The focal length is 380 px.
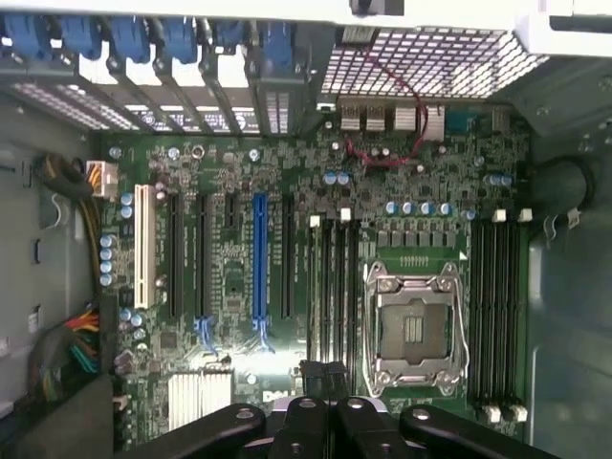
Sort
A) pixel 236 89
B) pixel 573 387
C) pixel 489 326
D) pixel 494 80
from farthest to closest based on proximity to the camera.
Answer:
pixel 489 326
pixel 573 387
pixel 494 80
pixel 236 89

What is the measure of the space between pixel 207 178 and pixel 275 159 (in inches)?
2.07

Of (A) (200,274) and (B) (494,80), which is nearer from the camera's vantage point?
(B) (494,80)

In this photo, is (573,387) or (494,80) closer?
(494,80)

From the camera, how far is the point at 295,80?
17.1 cm

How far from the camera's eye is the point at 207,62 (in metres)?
0.168

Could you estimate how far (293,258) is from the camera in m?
0.281

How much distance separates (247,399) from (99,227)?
16.6cm

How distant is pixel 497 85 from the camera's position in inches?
8.90

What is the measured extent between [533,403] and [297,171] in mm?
253

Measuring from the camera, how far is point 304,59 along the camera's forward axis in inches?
6.73

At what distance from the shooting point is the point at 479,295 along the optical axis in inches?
11.33

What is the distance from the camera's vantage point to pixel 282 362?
282mm

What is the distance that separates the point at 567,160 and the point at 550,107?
4.9cm

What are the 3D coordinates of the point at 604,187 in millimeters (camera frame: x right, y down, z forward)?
(182, -28, 226)

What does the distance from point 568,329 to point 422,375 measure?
4.12 inches

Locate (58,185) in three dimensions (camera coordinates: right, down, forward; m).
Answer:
(-0.140, -0.028, 0.212)

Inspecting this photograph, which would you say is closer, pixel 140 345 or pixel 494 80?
pixel 494 80

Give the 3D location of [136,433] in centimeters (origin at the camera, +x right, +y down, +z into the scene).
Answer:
(-12.5, 14.8, 27.6)

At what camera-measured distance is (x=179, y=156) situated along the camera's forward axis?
27.6 cm

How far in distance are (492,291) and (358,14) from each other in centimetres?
23.4

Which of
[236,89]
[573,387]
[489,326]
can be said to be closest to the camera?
[236,89]

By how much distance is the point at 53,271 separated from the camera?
0.754 feet
